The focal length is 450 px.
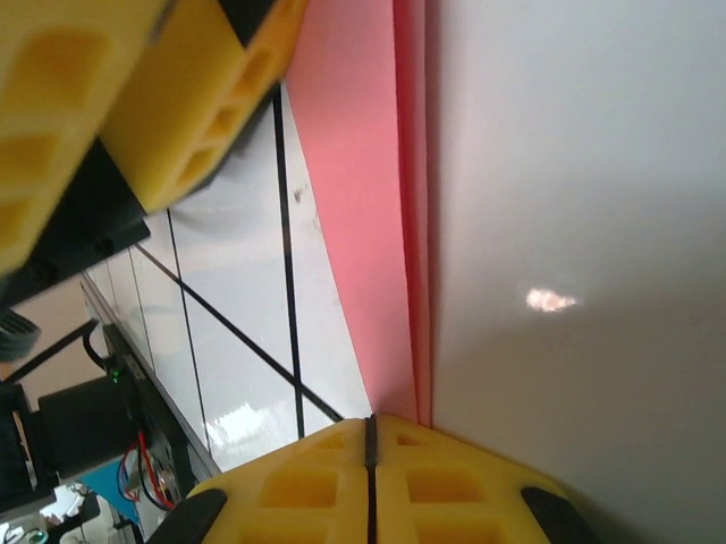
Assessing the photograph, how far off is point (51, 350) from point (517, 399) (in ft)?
1.227

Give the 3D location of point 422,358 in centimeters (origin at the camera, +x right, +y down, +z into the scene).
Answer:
(1.1, 1.5, 8.2)

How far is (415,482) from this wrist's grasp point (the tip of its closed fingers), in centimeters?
2.4

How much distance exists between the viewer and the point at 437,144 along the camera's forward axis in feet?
0.223

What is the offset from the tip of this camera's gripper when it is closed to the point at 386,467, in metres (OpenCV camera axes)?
(0.002, -0.005, -0.024)

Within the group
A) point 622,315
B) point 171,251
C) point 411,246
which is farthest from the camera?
point 171,251

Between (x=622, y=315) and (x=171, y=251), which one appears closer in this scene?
(x=622, y=315)

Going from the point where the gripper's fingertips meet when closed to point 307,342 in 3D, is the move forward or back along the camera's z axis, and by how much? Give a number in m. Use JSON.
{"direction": "forward", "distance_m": 0.024}

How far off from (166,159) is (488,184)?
2.33 inches

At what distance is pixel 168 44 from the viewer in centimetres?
7.4

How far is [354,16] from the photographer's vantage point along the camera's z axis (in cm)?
7.1

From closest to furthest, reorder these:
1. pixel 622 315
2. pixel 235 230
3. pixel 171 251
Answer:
pixel 622 315, pixel 235 230, pixel 171 251

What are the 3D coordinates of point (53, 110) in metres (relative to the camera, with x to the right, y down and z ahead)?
(-0.032, -0.017, 0.046)

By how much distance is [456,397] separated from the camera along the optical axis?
7.8cm

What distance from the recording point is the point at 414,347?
0.082 meters

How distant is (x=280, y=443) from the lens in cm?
15.1

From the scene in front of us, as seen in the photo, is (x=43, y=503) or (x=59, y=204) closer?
(x=59, y=204)

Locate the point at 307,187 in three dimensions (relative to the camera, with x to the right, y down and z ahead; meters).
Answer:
(-0.012, -0.020, 0.099)

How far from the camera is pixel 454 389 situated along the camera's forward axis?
78mm

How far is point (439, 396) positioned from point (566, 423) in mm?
24

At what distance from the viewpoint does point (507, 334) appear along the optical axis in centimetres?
6.6

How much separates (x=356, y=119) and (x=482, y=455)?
0.060 m

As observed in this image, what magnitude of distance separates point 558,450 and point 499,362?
15 mm

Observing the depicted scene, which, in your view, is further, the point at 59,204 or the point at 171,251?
the point at 171,251

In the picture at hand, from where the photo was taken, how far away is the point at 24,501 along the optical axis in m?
0.281

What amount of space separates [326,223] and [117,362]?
35.6 cm

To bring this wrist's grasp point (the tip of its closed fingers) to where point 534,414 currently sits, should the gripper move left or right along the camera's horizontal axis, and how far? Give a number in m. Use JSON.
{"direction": "right", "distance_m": 0.023}
